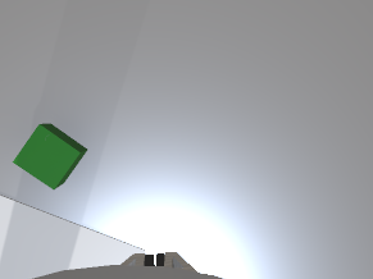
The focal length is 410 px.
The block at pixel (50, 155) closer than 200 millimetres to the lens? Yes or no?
No.
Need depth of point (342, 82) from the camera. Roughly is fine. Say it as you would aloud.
Three hundred seven millimetres.
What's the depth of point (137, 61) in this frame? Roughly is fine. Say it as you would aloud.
Two hundred ninety-seven millimetres.
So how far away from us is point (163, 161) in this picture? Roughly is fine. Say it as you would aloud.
Three hundred one millimetres.
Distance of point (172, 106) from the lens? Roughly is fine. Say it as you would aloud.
Three hundred millimetres.
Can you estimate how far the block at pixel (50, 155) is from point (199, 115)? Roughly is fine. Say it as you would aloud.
One hundred seven millimetres.
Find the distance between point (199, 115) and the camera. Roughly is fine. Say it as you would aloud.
Three hundred one millimetres.
